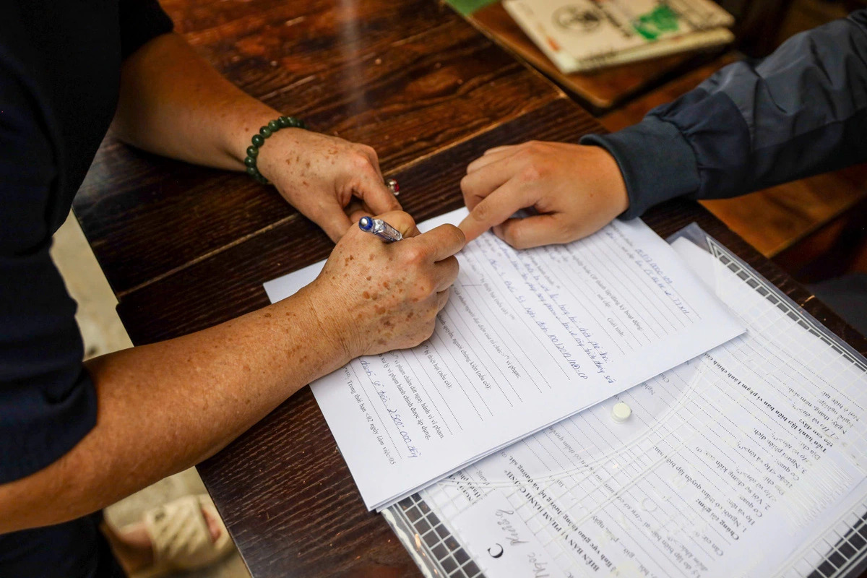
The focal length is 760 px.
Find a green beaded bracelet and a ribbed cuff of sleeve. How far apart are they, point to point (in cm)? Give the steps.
Green beaded bracelet: pixel (261, 141), depth ≈ 57.2 cm
Ribbed cuff of sleeve: pixel (650, 163), depth ≈ 56.3 cm
Offset across the image ≈ 29.1 cm
Depth offset = 57.2 − 56.3 = 0.9 cm
Straight-line distance = √(offset across the image² + depth offset²) = √(29.1² + 0.9²) = 29.1 cm
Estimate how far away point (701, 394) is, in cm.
48.2
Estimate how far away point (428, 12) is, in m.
0.74
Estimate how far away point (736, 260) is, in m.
0.55
